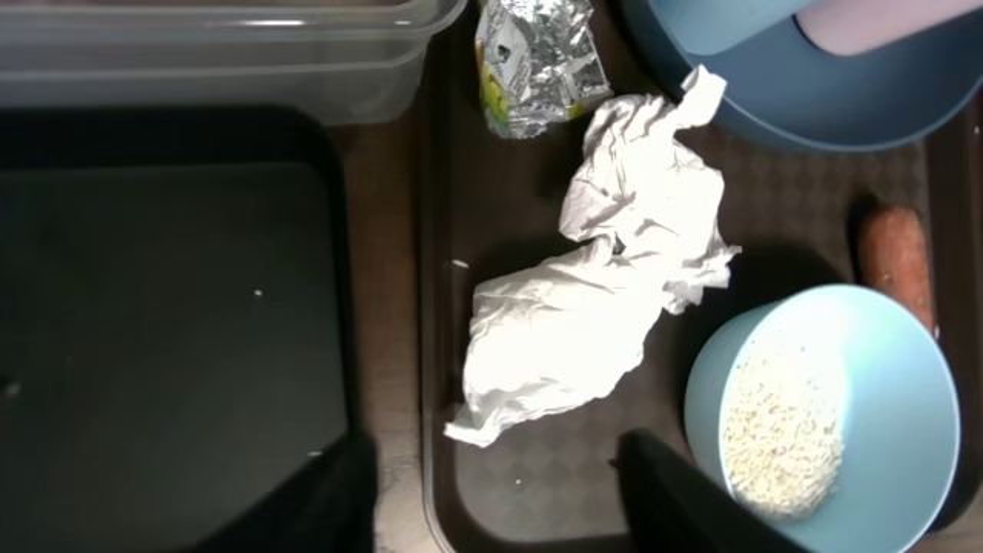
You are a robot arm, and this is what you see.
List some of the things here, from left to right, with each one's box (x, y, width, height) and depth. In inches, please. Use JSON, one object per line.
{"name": "clear plastic container", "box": [0, 0, 465, 126], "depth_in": 6.0}
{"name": "black tray", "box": [0, 109, 359, 444], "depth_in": 7.9}
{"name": "brown tray", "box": [419, 5, 564, 548], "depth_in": 9.0}
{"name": "crumpled white paper towel", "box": [445, 68, 294, 379], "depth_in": 8.1}
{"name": "crumpled foil wrapper", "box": [475, 0, 136, 138], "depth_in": 8.9}
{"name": "blue bowl", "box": [621, 0, 362, 152], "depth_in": 10.2}
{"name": "light blue cup", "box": [685, 284, 275, 269], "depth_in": 9.1}
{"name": "white rice", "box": [723, 330, 123, 189], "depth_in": 9.6}
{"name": "brown sausage", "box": [859, 206, 76, 127], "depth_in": 9.6}

